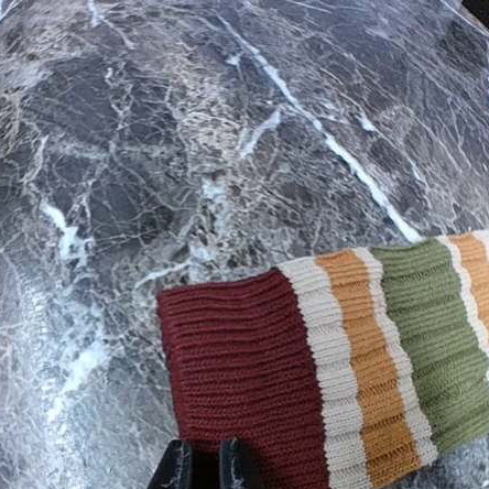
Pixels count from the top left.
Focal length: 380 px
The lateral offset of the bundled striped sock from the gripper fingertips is 43 mm right.
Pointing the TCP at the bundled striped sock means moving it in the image up.
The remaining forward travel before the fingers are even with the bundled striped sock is 18 mm.
